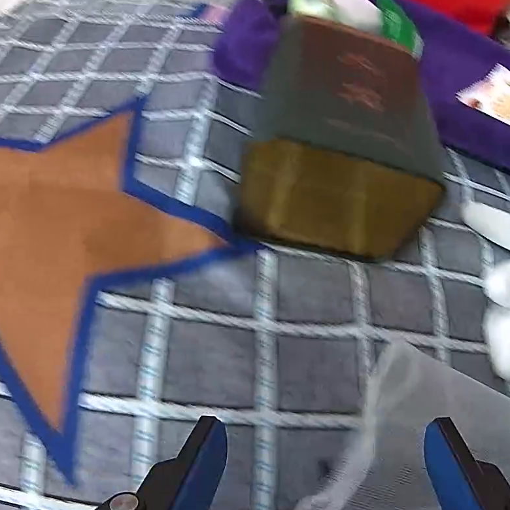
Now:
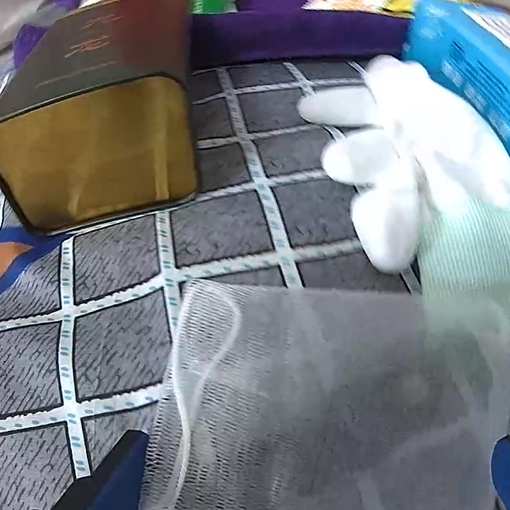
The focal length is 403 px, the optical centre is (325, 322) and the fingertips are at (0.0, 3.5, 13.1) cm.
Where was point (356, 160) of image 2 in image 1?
[509, 287]
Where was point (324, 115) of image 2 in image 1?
[484, 228]
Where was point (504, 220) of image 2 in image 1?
out of view
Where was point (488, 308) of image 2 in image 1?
out of view
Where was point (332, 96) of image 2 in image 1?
[494, 215]
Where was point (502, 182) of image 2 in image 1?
out of view
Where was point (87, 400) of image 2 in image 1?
[283, 411]
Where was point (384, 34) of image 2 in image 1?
out of view
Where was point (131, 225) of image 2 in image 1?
[329, 266]
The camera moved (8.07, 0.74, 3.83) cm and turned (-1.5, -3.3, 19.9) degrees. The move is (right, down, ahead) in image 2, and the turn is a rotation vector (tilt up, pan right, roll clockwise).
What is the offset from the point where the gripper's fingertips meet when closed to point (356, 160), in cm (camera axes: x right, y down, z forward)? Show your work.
Same point in image 1: (509, 287)
Lens distortion: too large to triangulate
Estimated depth ≈ 14.7 cm
Right of the camera ≈ 1.2 cm
Down from the camera ≈ -6.3 cm
Offset = (right, down, depth) - fingertips = (1.2, -6.3, 14.7) - (0.0, 3.5, 13.1) = (1.2, -9.8, 1.6) cm
Is that point where the fingertips would close? no
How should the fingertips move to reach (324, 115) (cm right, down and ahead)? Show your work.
Same point in image 1: (484, 228)
Lens distortion: too large to triangulate
Estimated depth ≈ 17.4 cm
Right of the camera ≈ 0.0 cm
Down from the camera ≈ -9.9 cm
Offset = (right, down, depth) - fingertips = (0.0, -9.9, 17.4) - (0.0, 3.5, 13.1) = (0.0, -13.4, 4.3) cm
Is that point where the fingertips would close? no
